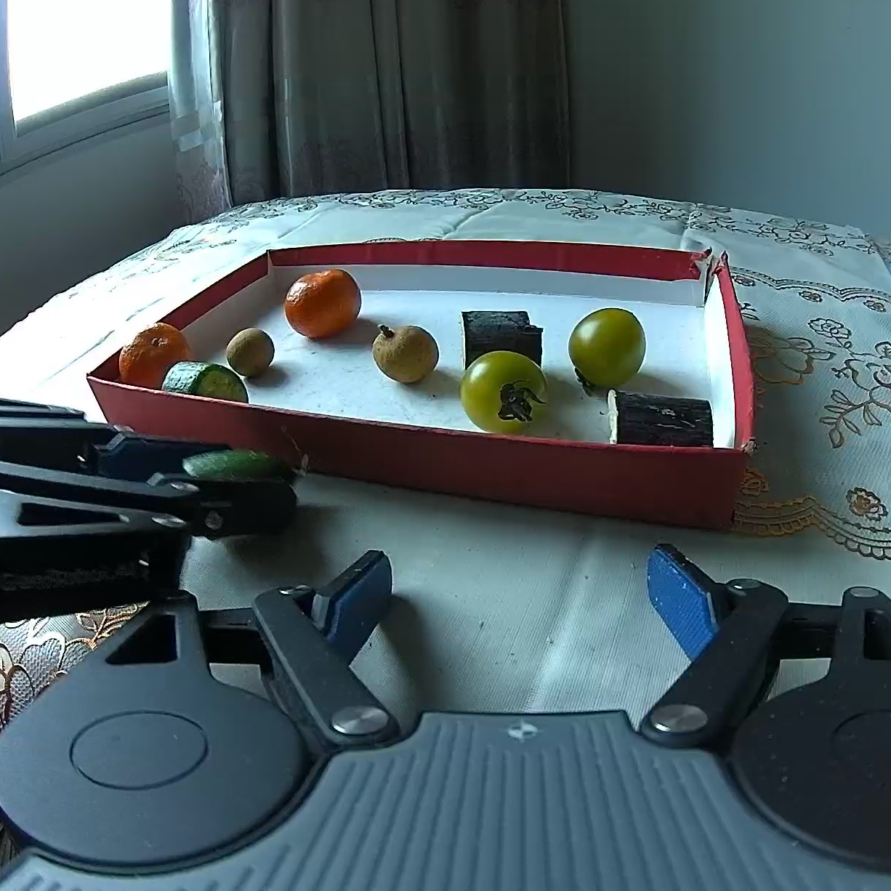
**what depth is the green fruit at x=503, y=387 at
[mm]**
roughly 205 mm

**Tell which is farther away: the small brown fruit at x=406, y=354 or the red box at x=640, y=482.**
the small brown fruit

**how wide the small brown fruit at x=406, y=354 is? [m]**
roughly 0.031 m

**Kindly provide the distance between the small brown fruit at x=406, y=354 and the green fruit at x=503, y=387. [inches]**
roughly 2.5 in

